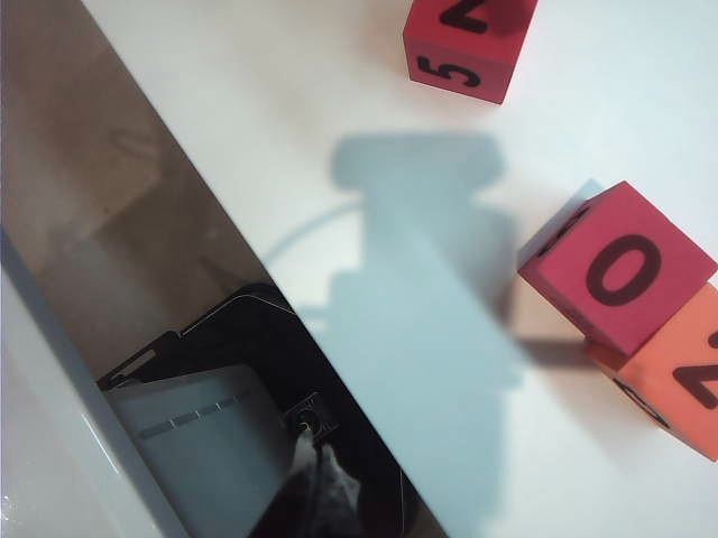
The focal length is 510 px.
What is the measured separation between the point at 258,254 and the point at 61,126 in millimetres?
1094

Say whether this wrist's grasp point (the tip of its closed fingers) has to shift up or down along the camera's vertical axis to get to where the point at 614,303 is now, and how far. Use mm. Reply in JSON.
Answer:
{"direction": "up", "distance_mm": 23}

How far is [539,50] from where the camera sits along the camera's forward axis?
0.872 ft

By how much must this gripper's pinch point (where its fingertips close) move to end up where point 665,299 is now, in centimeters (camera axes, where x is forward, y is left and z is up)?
(11.0, -13.0, 2.4)

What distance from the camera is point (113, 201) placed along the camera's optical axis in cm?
111.2

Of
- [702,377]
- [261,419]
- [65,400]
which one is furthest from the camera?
[261,419]

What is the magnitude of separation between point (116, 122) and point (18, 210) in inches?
11.88

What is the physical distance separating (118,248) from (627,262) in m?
1.105

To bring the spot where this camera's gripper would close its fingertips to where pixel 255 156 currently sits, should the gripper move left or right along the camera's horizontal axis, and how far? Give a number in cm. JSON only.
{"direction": "left", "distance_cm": 5.3}

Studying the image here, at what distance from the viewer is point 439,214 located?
0.271m

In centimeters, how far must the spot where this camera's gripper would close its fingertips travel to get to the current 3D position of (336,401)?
81.6

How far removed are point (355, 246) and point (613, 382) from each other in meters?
0.148

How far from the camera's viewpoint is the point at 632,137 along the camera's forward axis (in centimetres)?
25.8

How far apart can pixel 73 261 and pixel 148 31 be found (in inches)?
38.54

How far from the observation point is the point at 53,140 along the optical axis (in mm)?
1138

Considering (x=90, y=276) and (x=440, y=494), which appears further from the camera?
(x=90, y=276)

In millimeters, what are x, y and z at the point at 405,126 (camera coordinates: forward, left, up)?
(275, -22, 76)

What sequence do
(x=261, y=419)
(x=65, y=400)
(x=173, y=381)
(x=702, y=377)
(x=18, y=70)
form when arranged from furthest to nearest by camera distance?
(x=18, y=70) > (x=261, y=419) > (x=173, y=381) > (x=65, y=400) > (x=702, y=377)

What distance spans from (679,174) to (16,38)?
55.05 inches

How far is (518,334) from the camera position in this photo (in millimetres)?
263

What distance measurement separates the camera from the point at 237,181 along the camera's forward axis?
11.31 inches

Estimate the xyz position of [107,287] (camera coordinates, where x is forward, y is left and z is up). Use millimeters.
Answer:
(1109, 559, -43)

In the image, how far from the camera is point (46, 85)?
114.3cm

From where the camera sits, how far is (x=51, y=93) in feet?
3.745

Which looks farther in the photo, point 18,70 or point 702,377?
point 18,70

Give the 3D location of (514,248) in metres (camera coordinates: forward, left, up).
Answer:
(0.265, -0.077, 0.010)

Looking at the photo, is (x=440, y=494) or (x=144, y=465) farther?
(x=144, y=465)
